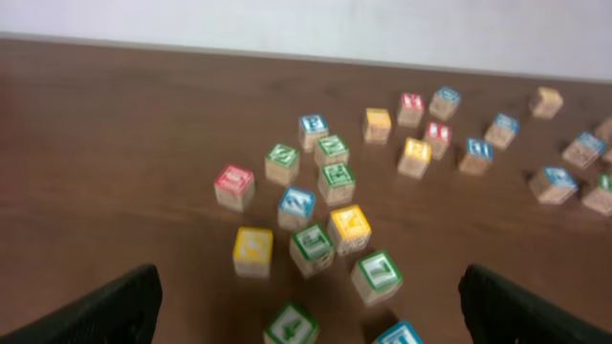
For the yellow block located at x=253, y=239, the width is 31 millimetres.
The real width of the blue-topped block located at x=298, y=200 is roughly 33 millimetres.
